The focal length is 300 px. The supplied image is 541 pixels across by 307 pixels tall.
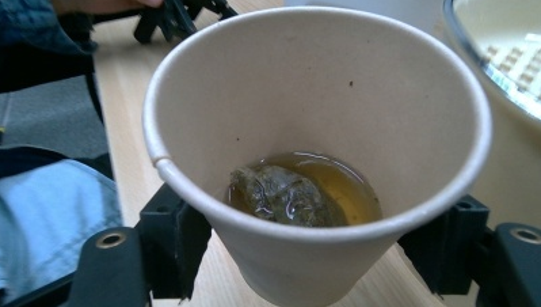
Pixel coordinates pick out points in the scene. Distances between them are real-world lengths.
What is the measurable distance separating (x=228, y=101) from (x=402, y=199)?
0.062 meters

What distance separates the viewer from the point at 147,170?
240 mm

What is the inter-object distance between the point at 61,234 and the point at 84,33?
242 millimetres

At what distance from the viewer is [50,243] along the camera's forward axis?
25.4 centimetres

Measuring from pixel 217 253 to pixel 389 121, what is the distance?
0.141 metres

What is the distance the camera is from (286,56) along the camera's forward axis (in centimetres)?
9.4

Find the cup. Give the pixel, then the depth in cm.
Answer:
(313,94), 10.7 cm

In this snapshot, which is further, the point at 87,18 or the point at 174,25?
the point at 87,18

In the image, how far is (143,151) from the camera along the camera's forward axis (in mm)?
255

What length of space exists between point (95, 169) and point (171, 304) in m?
0.213

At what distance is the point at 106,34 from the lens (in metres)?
0.422

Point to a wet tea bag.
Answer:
(282, 196)

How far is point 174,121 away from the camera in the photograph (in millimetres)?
72

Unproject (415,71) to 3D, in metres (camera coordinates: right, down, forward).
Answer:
(0.039, -0.022, 0.079)

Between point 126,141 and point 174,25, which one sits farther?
point 174,25

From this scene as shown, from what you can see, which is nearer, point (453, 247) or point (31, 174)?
point (453, 247)

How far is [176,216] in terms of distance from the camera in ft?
0.226

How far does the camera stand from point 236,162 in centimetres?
11.9

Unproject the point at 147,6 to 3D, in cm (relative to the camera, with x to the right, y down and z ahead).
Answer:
(-14.7, -17.6, 35.2)
